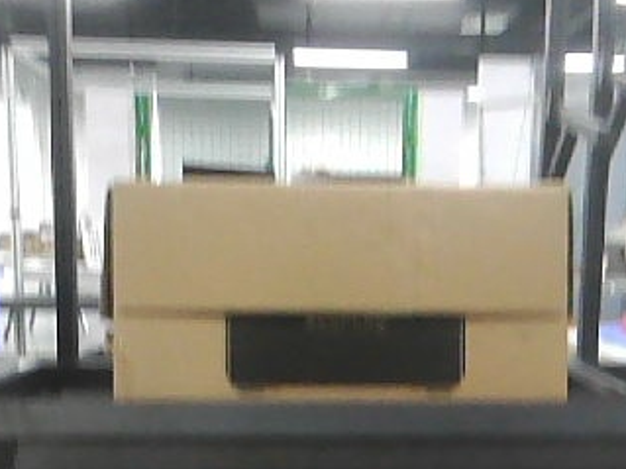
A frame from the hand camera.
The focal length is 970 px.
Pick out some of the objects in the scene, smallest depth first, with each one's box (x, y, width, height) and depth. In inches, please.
brown cardboard box: [112, 182, 455, 132]; 36.6 in
brown cardboard box: [114, 316, 453, 84]; 37.2 in

